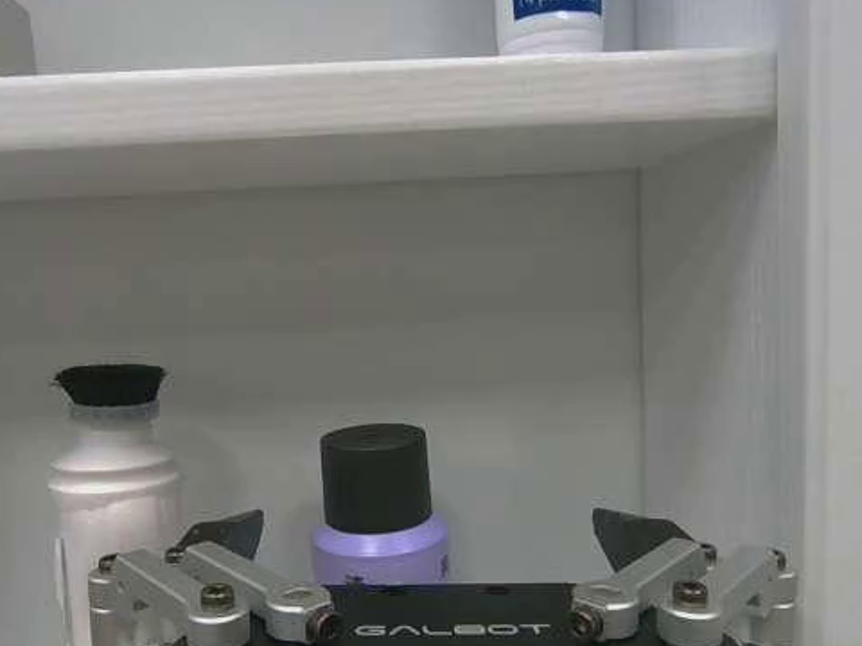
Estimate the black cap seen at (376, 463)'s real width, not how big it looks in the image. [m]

roughly 0.03 meters

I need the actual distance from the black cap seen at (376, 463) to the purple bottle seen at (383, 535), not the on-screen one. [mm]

roughly 22 millimeters

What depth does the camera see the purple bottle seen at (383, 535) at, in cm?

roughly 21 centimeters

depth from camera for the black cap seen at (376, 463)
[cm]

roughly 21 centimeters

